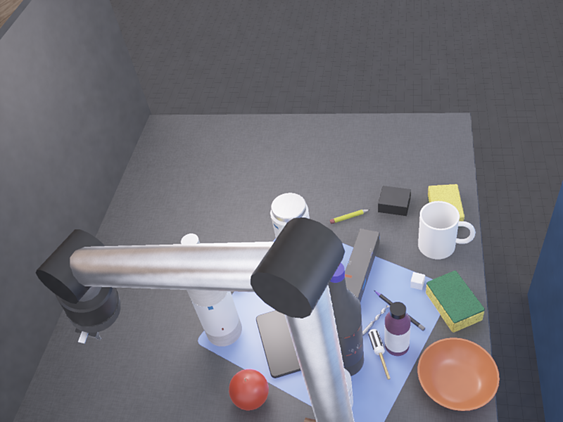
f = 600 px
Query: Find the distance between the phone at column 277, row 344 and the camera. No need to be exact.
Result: It's roughly 4ft from the lens.
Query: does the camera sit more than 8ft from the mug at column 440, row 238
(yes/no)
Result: no
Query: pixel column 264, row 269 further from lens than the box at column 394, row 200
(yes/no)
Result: no
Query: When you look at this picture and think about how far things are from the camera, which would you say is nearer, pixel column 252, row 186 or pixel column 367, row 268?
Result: Pixel column 367, row 268 is nearer.
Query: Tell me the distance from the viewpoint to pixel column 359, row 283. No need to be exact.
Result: Its depth is about 4ft.
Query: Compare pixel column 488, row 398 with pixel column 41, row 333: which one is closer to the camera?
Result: Pixel column 488, row 398 is in front.
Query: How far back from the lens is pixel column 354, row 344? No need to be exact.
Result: 4ft or so.
